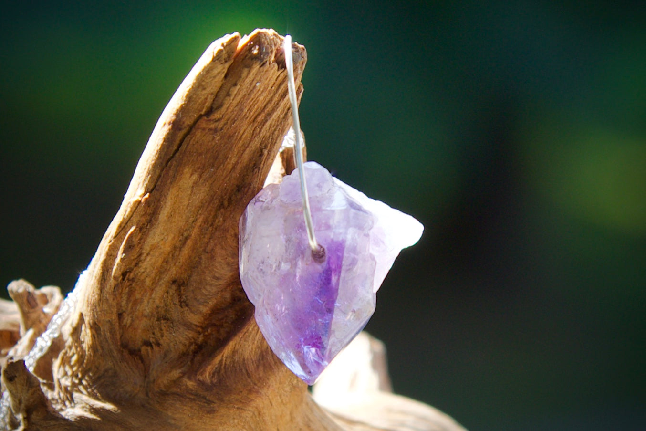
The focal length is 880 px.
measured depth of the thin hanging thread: 12 cm
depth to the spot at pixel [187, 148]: 13 cm
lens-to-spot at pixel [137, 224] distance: 13 cm
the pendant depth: 12 cm
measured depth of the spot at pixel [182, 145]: 13 cm
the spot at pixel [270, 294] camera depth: 13 cm
